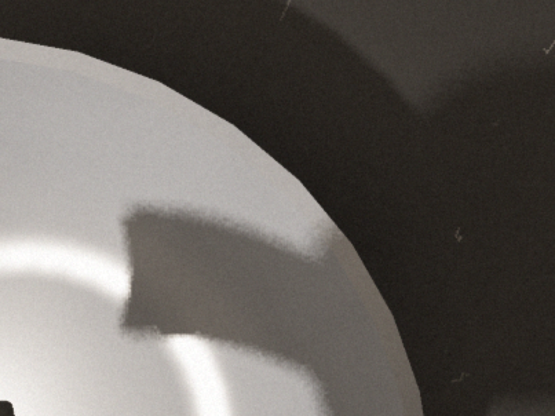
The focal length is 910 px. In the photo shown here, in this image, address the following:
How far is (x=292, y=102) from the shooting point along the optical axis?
17.2 centimetres

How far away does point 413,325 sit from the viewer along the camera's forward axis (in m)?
0.176

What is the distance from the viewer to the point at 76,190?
164 millimetres

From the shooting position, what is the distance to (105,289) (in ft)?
0.564

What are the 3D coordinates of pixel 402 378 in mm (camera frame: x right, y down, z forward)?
(20, 27, 142)

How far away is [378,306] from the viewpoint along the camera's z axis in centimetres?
14.1

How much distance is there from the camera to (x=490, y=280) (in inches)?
6.90

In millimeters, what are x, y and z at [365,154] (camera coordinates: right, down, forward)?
(17, -10, 173)

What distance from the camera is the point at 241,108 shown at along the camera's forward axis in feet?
0.565

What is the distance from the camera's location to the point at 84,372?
0.173 metres
